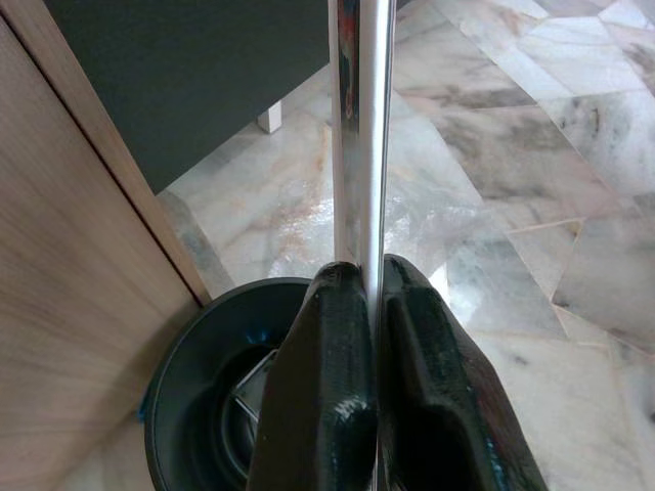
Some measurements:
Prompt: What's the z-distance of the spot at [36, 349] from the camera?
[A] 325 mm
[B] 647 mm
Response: A

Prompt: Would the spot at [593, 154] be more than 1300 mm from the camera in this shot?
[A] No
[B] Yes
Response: A

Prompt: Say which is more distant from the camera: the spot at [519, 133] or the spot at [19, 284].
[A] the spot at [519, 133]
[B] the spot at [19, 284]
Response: A

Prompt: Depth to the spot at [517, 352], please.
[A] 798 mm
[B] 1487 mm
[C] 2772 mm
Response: A

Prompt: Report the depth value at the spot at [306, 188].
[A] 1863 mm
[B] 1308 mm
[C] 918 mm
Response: C

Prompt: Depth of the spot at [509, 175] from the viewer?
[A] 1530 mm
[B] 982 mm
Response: B

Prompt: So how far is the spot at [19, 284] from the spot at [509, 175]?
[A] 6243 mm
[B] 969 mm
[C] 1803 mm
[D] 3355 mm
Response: B

